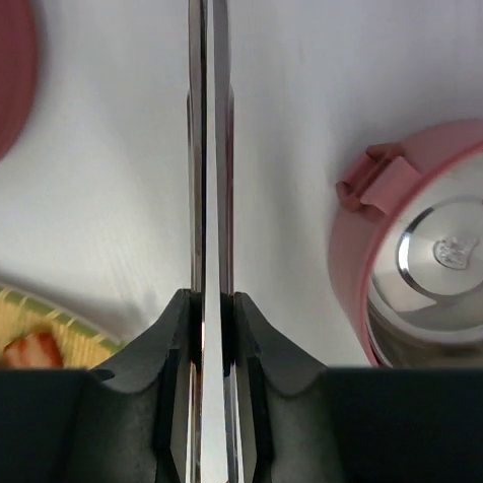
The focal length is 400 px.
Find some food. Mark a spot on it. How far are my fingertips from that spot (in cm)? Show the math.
Where the fingertips would meet: pixel (213, 299), depth: about 14.9 cm
Food: pixel (37, 350), depth: about 24.6 cm
Forward = object depth - fingertip depth = 24.6 - 14.9 = 9.7 cm
Right of the fingertips: about -11.1 cm
Down from the fingertips: about 4.5 cm
Distance = sqrt(forward^2 + right^2 + down^2) = sqrt(9.7^2 + (-11.1)^2 + 4.5^2) = 15.4 cm
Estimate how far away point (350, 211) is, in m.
0.205
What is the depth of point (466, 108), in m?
0.206
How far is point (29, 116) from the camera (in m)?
0.217
